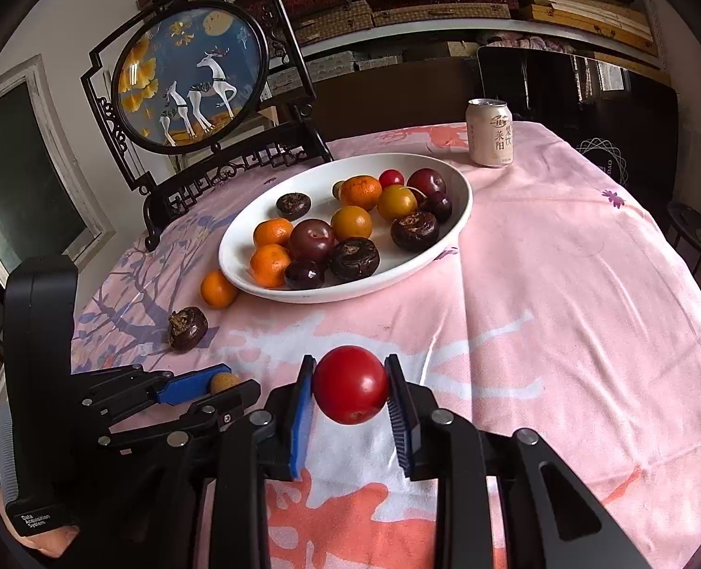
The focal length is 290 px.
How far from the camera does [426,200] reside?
0.238m

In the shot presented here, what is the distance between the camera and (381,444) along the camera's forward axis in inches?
5.32

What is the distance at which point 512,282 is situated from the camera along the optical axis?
0.187 meters

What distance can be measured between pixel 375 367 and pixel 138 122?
57.8cm

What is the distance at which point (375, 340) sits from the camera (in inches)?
7.34

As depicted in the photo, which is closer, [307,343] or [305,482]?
[305,482]

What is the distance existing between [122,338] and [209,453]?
12.54 inches

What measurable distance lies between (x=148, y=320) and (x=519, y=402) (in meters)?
0.364

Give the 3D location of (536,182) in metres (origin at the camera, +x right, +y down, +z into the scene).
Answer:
(0.216, -0.120, 0.267)

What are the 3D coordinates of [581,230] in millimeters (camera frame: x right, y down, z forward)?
(213, -51, 197)

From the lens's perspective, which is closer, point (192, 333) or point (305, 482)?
point (305, 482)

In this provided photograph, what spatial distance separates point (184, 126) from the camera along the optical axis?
39.6 centimetres

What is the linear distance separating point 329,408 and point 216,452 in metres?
0.045

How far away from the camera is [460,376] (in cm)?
15.1

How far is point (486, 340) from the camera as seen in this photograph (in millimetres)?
161

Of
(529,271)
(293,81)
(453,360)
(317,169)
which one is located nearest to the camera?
(453,360)

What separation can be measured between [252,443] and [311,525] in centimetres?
9.3

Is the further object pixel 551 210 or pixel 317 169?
pixel 317 169

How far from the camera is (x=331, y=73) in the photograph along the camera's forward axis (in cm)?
95.0

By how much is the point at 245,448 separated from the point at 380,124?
1173 millimetres

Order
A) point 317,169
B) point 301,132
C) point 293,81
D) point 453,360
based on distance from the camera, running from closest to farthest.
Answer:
point 453,360 < point 317,169 < point 301,132 < point 293,81

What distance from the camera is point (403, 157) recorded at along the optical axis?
328mm

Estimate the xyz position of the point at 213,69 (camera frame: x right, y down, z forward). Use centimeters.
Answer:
(-23.7, -37.4, 34.9)
